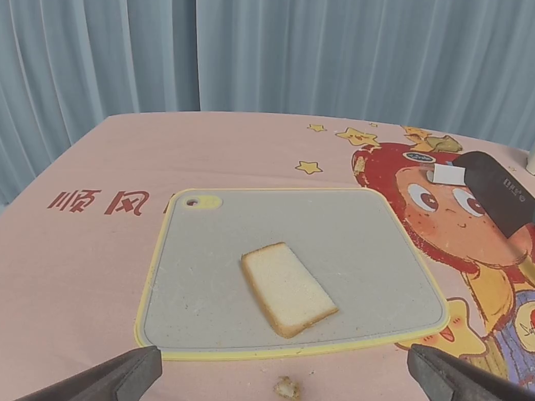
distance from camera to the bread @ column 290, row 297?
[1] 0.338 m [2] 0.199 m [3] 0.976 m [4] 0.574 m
[2] 0.199 m
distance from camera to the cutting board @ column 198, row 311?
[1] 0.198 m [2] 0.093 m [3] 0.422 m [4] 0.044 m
[1] 0.198 m
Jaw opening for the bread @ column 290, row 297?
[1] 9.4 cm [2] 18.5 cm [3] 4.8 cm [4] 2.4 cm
[3] 4.8 cm
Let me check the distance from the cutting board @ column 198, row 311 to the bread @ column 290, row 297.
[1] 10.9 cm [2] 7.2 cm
[2] 7.2 cm
